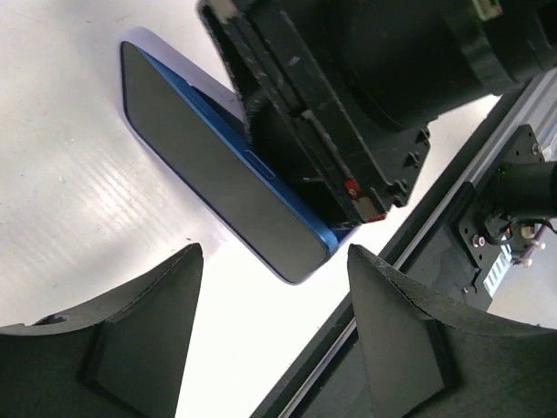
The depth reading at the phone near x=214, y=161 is 17.4 centimetres.
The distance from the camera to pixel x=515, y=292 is 43.9 centimetres.
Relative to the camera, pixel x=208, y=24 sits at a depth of 12.0 centimetres.
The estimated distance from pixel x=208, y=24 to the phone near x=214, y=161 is 6.7 centimetres.
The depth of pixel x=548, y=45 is 8.6 centimetres.
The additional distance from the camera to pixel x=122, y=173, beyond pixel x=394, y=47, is 12.3 centimetres.
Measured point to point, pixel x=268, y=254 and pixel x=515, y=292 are 39.4 centimetres apart.
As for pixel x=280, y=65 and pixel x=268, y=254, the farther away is pixel x=268, y=254.
